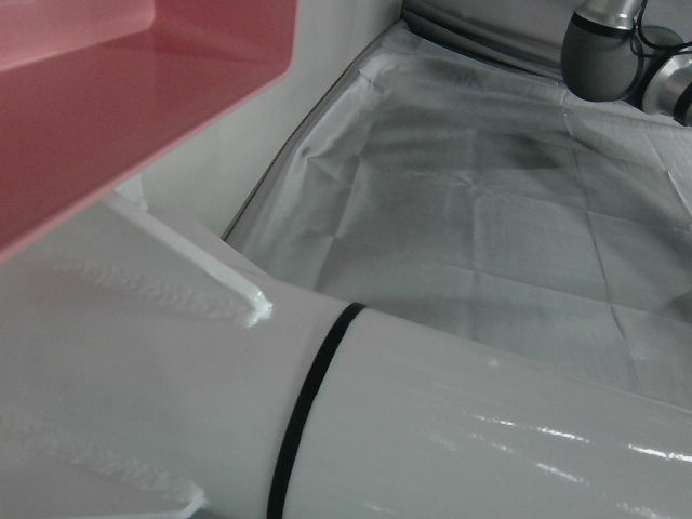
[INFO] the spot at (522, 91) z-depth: 114.2cm
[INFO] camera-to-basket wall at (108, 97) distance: 26.1cm
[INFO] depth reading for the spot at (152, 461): 22.1cm
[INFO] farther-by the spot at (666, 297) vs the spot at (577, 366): 10.8cm
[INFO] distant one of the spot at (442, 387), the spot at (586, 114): the spot at (586, 114)
